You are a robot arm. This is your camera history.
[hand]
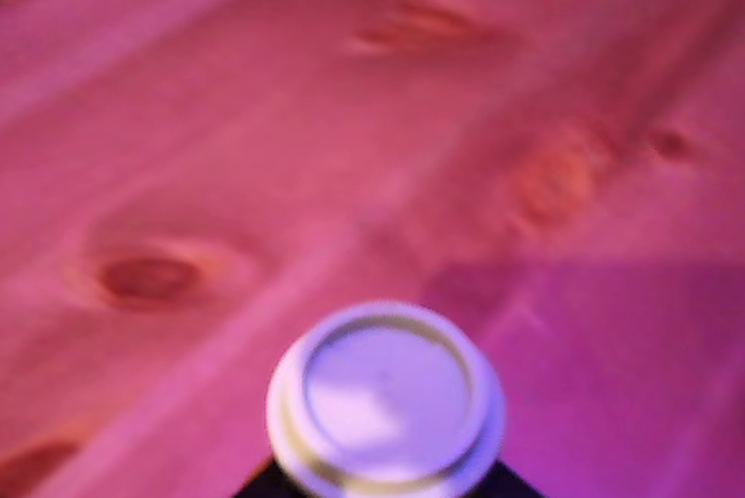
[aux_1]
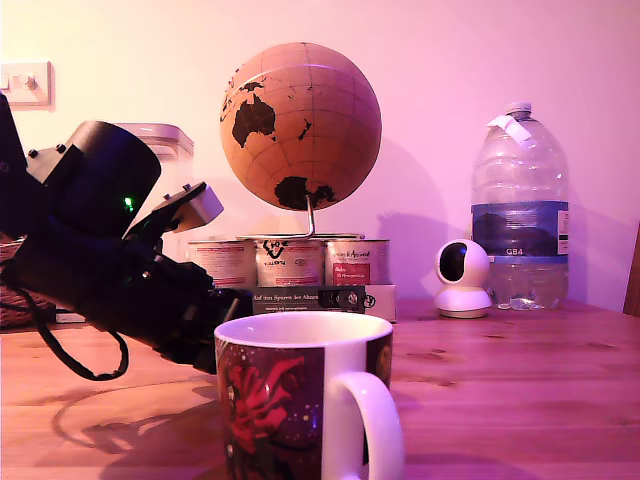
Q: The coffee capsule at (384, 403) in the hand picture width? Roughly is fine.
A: 3 centimeters.
